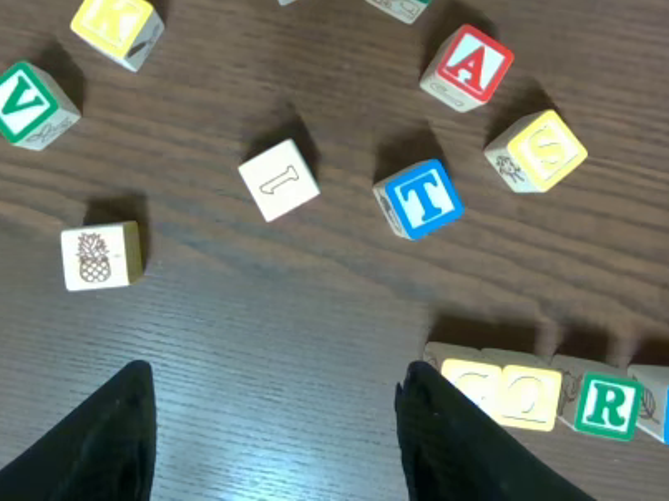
Let me know whether the red-lettered cube at <473, 60> exceeds 1.7 inches in width. Answer yes or no.
no
Calculate the distance from the red-lettered cube at <473, 60> to the blue-lettered cube at <419, 199>. I need it in inches.
2.8
